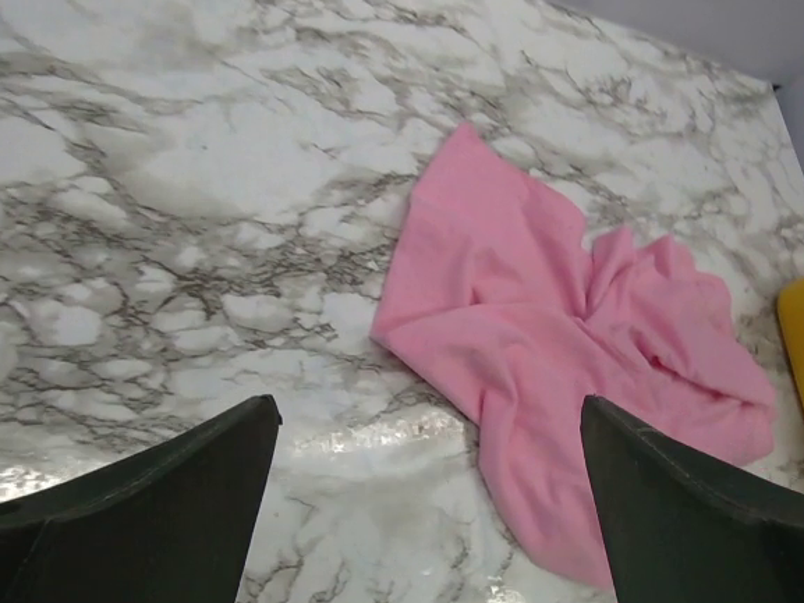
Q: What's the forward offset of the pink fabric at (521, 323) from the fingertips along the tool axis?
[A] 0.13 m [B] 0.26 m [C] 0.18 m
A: C
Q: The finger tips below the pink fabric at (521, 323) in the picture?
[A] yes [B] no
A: A
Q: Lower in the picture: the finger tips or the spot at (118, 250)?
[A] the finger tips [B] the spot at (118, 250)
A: A
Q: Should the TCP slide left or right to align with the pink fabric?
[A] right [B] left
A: A
